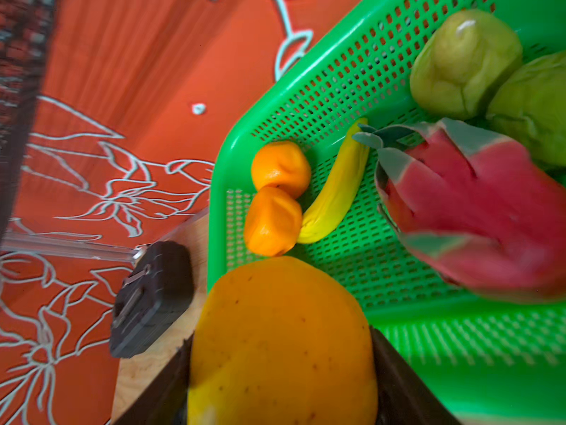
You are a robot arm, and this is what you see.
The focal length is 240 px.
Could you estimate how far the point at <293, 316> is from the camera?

Looks like 0.075 m.

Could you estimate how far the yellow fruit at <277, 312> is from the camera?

Looks like 0.076 m.

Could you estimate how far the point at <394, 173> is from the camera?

Looks like 0.164 m.

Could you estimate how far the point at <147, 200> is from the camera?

Looks like 0.510 m.

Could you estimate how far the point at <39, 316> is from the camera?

Looks like 0.599 m.

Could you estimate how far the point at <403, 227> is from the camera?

Looks like 0.157 m.

